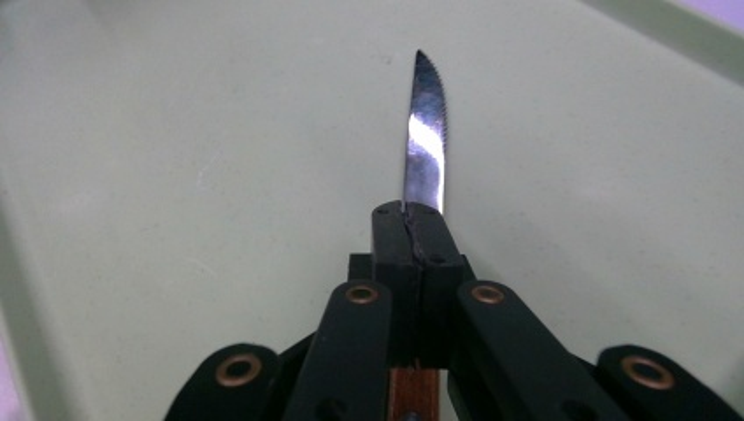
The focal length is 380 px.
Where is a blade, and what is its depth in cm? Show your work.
Position in the image: (427, 118)
Opposite edges: (410, 130), (445, 132)
Span in the image = sqrt((445 - 410)^2 + (132 - 130)^2) = 35 px
Actual span: about 1.4 cm
Depth = focal length * actual span / span in the image = 380 * 1.4 / 35 = 15.2 cm
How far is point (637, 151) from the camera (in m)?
0.137
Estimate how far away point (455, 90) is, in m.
0.161
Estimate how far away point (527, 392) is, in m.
0.049
